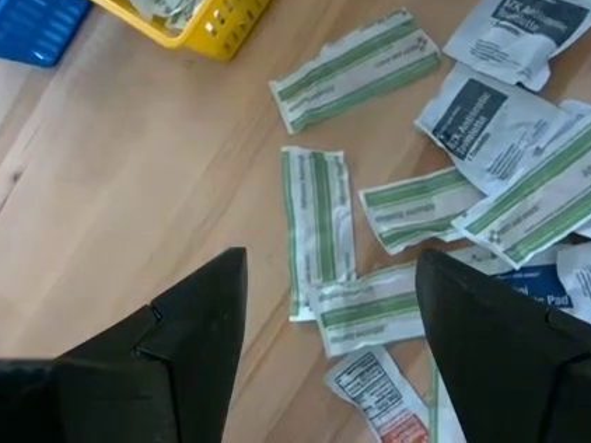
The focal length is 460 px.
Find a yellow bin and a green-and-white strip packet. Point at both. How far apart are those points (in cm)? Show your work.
Yellow bin: at (235, 14), depth: about 22.9 cm
Green-and-white strip packet: at (385, 55), depth: about 22.7 cm
Difference in the image plane: about 7.8 cm
Depth difference = 22.9 - 22.7 = 0.2 cm
Total distance = sqrt(difference in the image plane^2 + depth difference^2) = sqrt(7.8^2 + 0.2^2) = 7.8 cm
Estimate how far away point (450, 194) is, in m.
0.210
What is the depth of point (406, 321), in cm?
20.9
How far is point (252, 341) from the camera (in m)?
0.232
